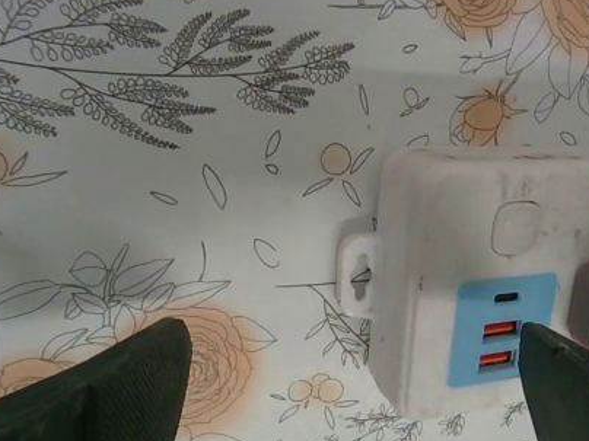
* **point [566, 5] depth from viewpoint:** 6.7in
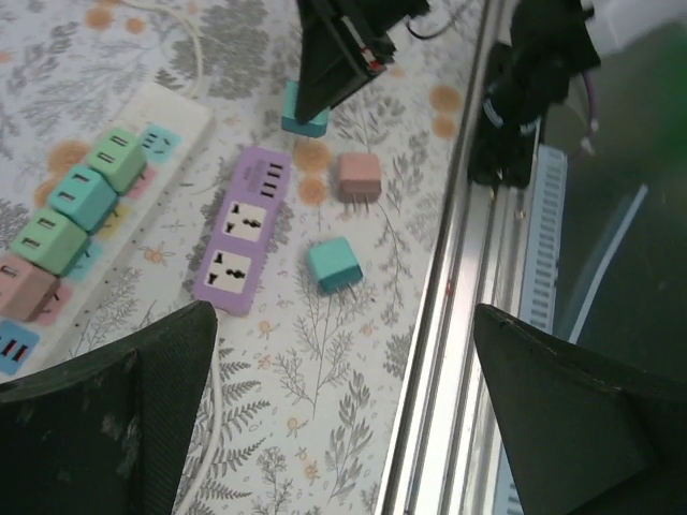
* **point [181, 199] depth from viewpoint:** 16.3in
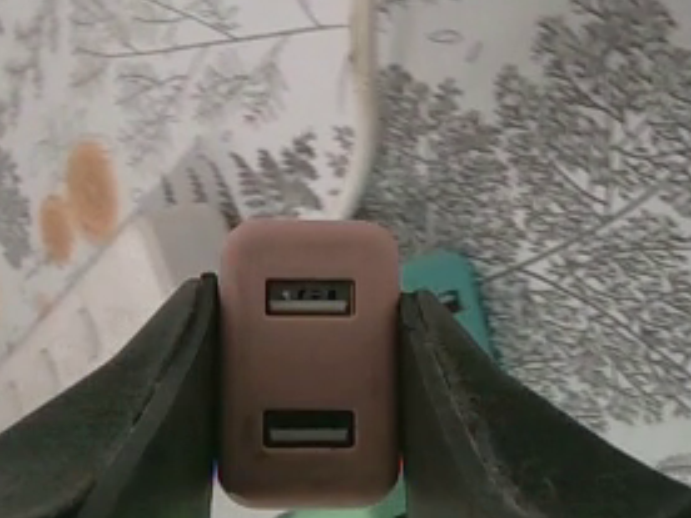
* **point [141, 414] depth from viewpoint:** 3.7in
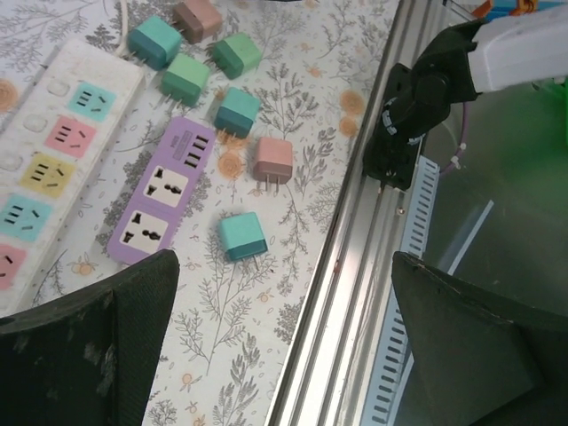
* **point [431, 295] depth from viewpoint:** 4.2in
